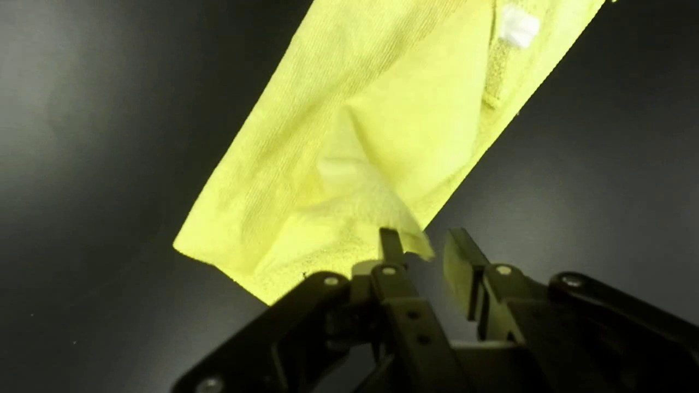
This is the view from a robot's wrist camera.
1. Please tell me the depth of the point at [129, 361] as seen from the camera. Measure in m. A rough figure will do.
0.30
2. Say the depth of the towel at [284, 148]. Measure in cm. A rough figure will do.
27
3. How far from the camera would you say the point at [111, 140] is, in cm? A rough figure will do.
27
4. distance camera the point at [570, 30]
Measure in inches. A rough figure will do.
10
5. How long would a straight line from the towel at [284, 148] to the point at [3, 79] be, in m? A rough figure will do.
0.19
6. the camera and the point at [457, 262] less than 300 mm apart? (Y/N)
Y
